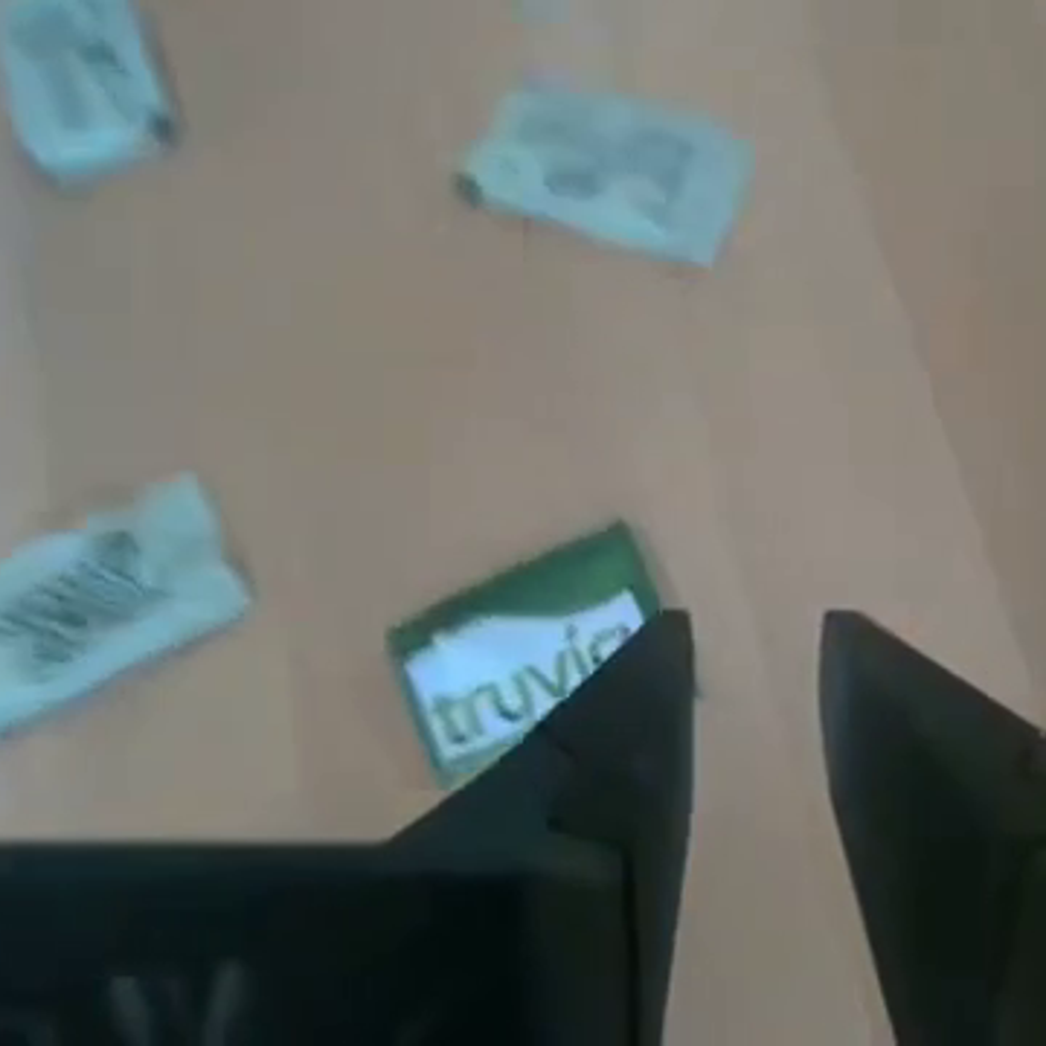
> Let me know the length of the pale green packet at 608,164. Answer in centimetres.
About 6.1 centimetres, I think.
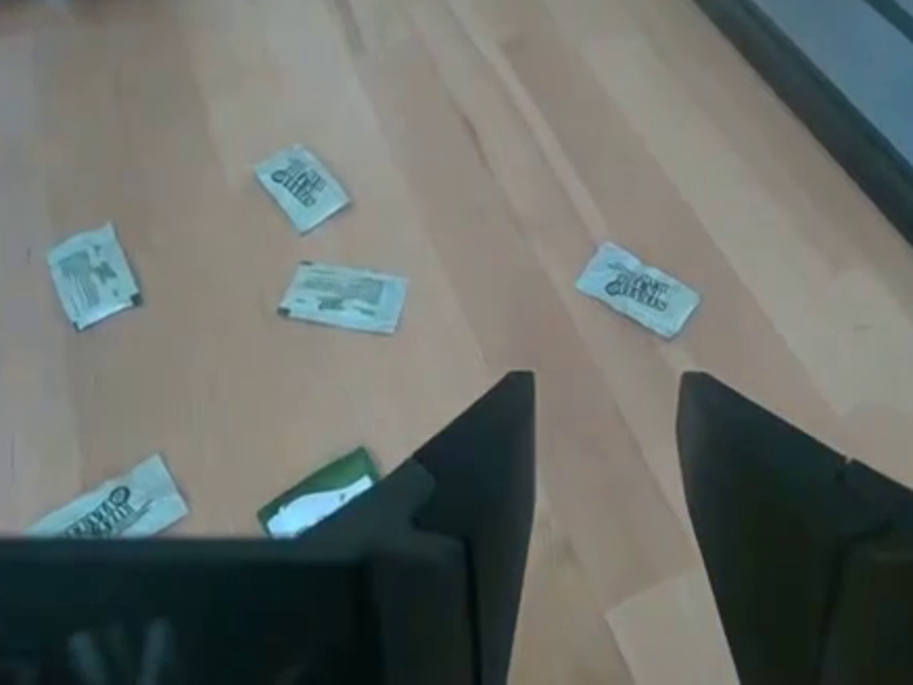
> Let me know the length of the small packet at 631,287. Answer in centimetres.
About 5.9 centimetres, I think.
